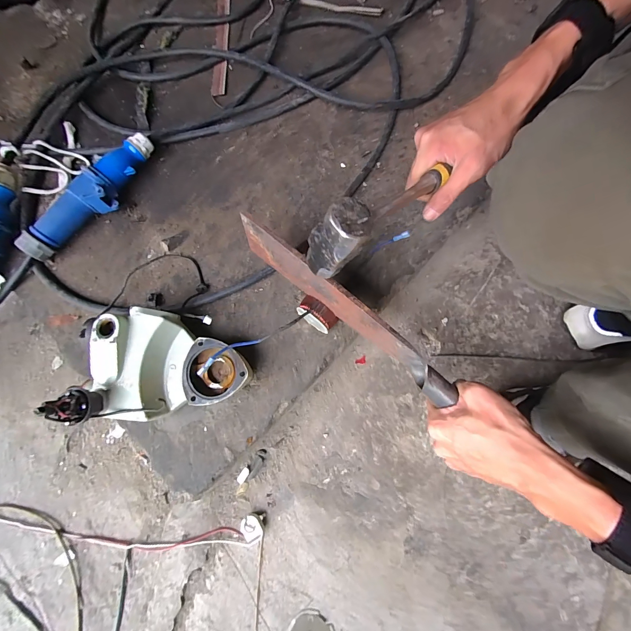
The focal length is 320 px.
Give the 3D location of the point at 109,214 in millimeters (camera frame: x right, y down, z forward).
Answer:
(-326, -160, 506)

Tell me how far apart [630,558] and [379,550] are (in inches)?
10.51

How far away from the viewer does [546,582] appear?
0.383 meters

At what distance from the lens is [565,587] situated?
15.05 inches

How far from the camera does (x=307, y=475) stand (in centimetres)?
42.8

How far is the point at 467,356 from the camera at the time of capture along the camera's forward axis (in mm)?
469

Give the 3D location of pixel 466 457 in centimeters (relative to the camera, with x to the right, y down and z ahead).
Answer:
(14.6, 13.7, 30.0)

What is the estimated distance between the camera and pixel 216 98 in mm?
576

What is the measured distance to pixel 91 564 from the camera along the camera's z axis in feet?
1.336

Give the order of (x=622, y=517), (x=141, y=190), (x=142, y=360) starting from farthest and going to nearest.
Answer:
(x=141, y=190) → (x=142, y=360) → (x=622, y=517)

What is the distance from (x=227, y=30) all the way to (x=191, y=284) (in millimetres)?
538

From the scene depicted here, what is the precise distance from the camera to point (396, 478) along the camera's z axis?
0.424 m

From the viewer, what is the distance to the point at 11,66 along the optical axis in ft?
2.027

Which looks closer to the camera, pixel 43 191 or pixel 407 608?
pixel 407 608

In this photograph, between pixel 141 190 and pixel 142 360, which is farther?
pixel 141 190

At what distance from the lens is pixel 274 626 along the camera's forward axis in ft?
1.243

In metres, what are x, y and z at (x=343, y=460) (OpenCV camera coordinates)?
(0.039, 0.201, 0.432)

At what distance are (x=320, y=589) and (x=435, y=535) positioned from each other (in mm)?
161

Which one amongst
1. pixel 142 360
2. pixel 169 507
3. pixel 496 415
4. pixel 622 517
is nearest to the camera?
pixel 622 517

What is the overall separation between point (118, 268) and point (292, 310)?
10.76 inches

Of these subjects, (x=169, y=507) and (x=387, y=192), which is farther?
(x=387, y=192)

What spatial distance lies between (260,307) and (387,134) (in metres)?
0.352

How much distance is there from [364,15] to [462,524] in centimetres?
88.3
